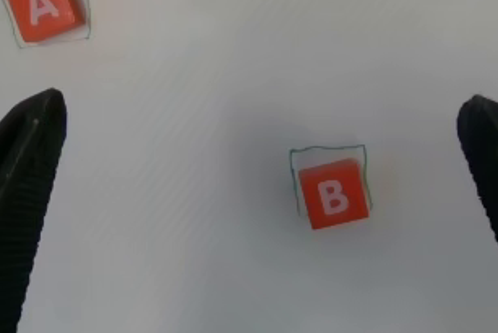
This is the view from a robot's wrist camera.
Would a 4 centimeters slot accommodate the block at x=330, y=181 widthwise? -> Yes
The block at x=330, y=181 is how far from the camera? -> The block at x=330, y=181 sits about 0.265 meters away.
